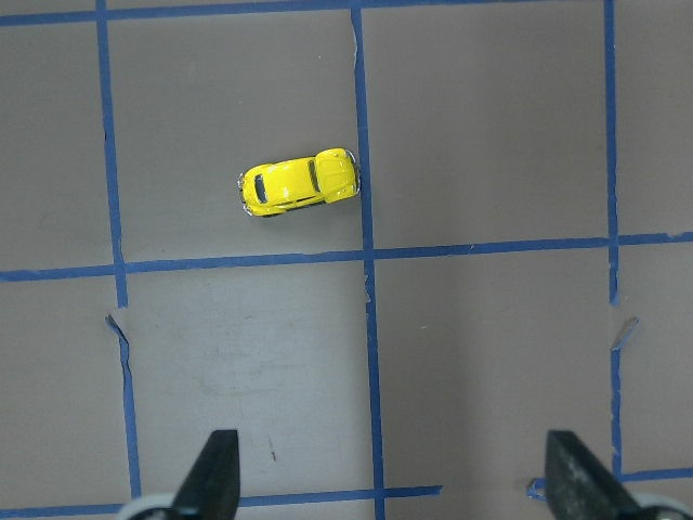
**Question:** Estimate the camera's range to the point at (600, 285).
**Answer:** About 49.7 cm.

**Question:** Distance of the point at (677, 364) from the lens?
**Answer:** About 50.3 cm.

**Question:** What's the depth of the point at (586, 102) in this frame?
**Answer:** About 48.7 cm.

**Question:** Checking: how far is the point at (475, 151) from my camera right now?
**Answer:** About 48.8 cm.

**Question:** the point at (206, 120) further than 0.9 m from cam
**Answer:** No.

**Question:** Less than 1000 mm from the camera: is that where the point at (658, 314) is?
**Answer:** Yes.

